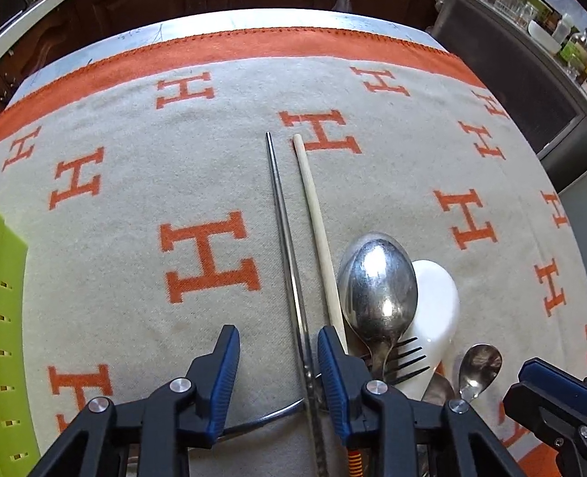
the fork at column 403, row 363 depth value (m): 0.109
the white ceramic spoon at column 434, row 302 distance from lens (m): 0.122
depth reading for pixel column 327, row 363 (m): 0.094
est. distance the fork at column 403, row 363 to the large steel spoon at column 380, row 292 (m): 0.036
the pale wooden chopstick at column 318, row 238 camera range (m): 0.146
more distant of pixel column 142, row 47 / the large steel spoon at column 380, row 292: pixel column 142, row 47
the metal chopstick at column 290, row 265 range from camera (m): 0.139
